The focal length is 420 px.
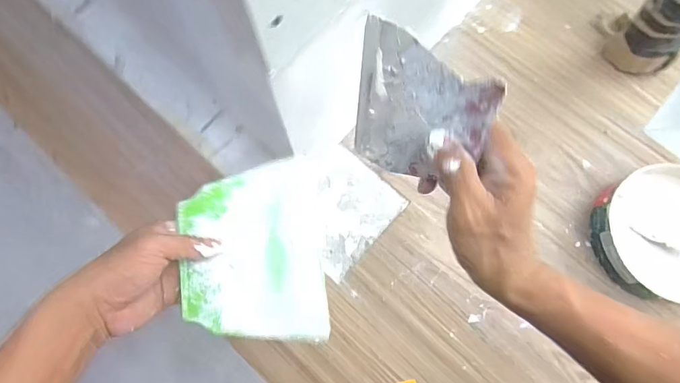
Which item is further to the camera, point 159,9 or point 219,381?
point 159,9

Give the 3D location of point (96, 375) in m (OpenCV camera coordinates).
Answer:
(-0.310, 0.235, 0.533)

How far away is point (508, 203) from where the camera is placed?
10.97 inches

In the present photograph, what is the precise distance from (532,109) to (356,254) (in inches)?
13.27

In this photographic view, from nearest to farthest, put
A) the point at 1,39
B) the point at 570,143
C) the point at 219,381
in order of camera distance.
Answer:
the point at 219,381 → the point at 570,143 → the point at 1,39

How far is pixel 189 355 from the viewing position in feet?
1.78

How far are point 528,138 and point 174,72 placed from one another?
0.55m

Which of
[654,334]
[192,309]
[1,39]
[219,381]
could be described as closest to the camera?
[654,334]

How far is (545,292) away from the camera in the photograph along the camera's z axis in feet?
0.94

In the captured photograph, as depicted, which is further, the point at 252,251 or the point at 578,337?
the point at 252,251

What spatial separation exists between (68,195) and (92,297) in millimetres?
342

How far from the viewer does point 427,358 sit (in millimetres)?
540

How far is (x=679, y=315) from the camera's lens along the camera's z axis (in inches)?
21.04

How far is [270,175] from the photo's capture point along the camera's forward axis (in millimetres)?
416

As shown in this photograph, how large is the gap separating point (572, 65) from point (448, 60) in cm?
18.8

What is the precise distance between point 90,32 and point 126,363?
1.658 ft

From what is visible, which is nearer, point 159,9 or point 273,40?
point 273,40

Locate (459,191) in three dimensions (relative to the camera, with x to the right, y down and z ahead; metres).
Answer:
(0.081, 0.000, 0.282)

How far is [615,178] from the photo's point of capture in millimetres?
586

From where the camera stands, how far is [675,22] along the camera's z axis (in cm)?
51.5

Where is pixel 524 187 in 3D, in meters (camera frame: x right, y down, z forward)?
(0.122, -0.002, 0.277)

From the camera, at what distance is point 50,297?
31.9 cm
